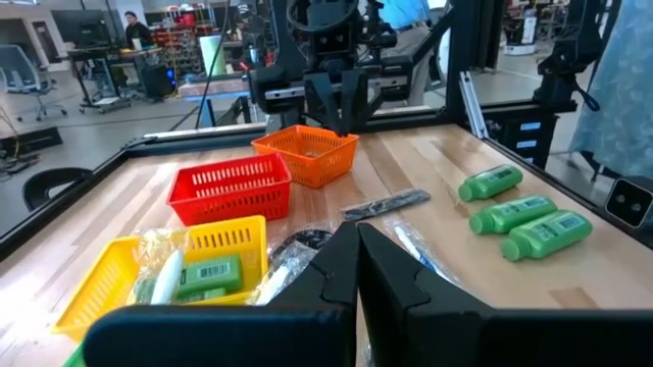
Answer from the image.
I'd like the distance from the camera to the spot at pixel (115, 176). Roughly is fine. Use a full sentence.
The spot at pixel (115, 176) appears at a camera distance of 70 centimeters.

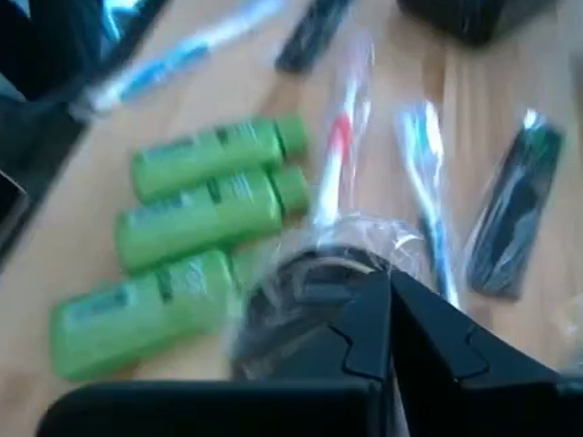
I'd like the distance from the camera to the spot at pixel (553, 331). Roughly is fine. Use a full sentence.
The spot at pixel (553, 331) appears at a camera distance of 19 centimeters.

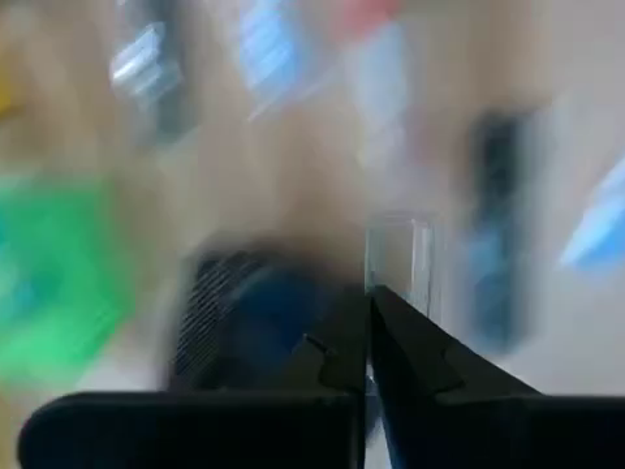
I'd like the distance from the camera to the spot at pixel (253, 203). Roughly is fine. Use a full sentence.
The spot at pixel (253, 203) appears at a camera distance of 24 centimeters.

